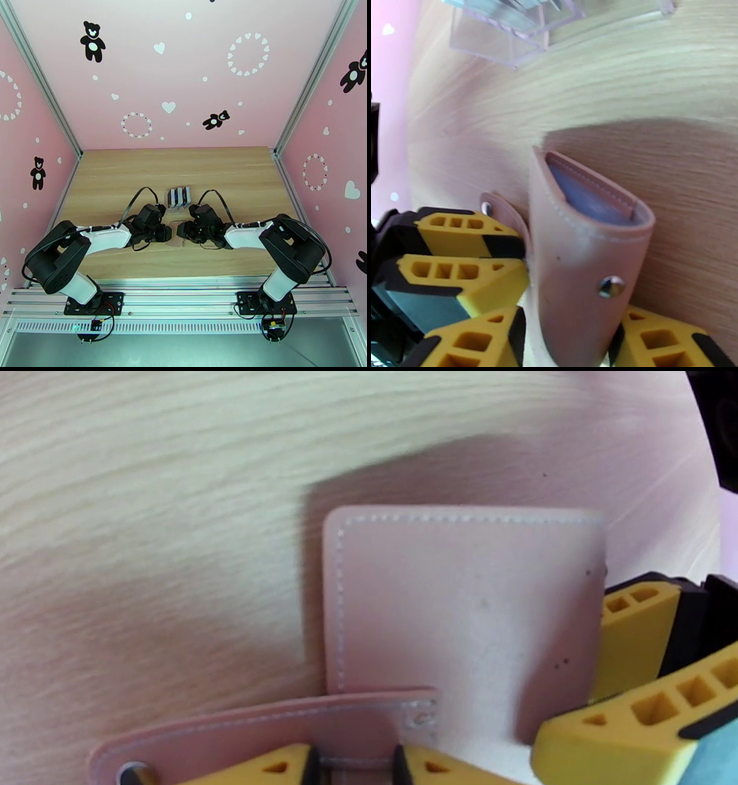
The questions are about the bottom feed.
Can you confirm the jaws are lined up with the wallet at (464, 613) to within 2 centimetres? no
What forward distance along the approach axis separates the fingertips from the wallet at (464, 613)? 13 millimetres
